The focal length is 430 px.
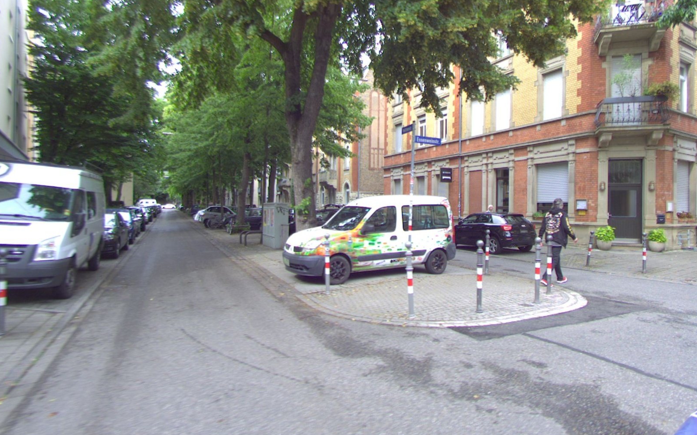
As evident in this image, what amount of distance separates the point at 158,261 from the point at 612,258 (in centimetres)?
1387

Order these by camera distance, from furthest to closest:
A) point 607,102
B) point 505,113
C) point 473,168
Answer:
point 473,168 → point 505,113 → point 607,102

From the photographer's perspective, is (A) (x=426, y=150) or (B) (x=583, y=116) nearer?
(B) (x=583, y=116)

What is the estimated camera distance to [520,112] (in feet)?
63.9

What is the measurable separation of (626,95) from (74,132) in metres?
29.7

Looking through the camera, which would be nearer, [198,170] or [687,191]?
[687,191]

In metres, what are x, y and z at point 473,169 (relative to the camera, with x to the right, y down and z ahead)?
(6.67, -2.46, 22.71)

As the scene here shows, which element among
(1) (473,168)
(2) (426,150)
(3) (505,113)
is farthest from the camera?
(2) (426,150)

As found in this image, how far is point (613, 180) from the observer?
1624 centimetres

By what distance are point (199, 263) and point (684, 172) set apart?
18.1 m

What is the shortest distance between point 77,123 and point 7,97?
535 cm

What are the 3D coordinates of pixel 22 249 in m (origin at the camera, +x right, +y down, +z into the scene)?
(-5.04, 0.47, 6.81)

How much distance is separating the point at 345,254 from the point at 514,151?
14.0 m

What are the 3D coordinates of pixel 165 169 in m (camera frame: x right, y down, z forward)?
(-14.03, -3.57, 33.36)

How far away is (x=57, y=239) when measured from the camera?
7.23 meters

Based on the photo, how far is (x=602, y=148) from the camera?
16.0 m

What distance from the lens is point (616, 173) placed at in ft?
53.5

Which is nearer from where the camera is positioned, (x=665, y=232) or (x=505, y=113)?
(x=665, y=232)

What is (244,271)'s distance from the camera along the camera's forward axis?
400 inches

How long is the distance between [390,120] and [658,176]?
1848cm

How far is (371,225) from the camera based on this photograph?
8.62 m

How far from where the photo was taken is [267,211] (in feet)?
53.7

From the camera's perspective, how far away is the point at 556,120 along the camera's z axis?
58.1 ft
